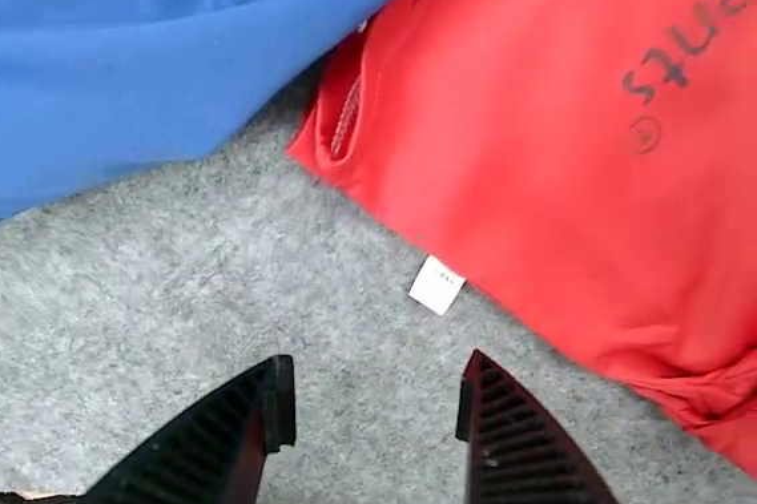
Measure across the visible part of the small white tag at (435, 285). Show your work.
Physical span ≈ 1.7 cm
Edges: (417, 273), (455, 299)
Apparent span = √((455 − 417)² + (299 − 273)²) = 46 px
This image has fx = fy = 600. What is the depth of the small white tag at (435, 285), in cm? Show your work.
Depth = focal length × physical span / apparent span = 600 × 1.7 / 46 = 22.2 cm
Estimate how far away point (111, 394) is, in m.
0.243
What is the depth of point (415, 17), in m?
0.170
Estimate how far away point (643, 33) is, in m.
0.173
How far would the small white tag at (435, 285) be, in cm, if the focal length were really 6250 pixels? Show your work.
Depth = focal length × physical span / apparent span = 6250 × 1.7 / 46 = 231.0 cm
